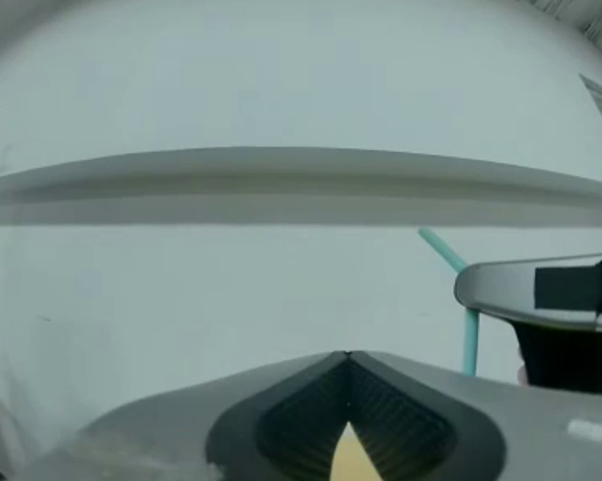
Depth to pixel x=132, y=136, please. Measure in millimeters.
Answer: Its depth is about 611 millimeters.
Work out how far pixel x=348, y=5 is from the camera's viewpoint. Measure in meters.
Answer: Depth: 0.742 meters.
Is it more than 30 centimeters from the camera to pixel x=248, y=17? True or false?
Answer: True
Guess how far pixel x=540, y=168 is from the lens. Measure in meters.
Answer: That's 0.547 meters.
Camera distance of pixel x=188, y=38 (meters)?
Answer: About 0.713 meters from the camera.
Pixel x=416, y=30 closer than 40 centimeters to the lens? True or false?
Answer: False
